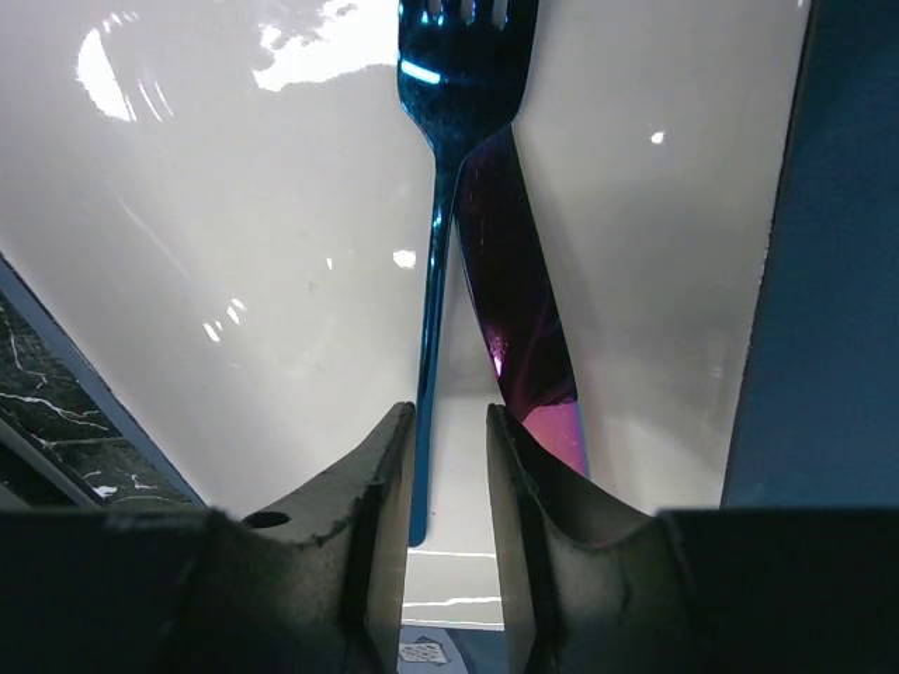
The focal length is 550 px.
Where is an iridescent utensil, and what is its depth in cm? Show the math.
Location: (510, 287)
Opposite edges: (478, 319), (554, 300)
Apparent size = √((554 - 478)² + (319 - 300)²) = 78 px
Actual size ≈ 1.9 cm
Distance from the camera = focal length × actual size / apparent size = 550 × 1.9 / 78 = 13.4 cm
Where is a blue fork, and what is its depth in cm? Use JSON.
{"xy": [464, 63], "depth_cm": 10.1}
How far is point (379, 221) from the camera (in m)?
0.12
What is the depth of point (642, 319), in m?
0.13
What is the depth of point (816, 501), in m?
0.18
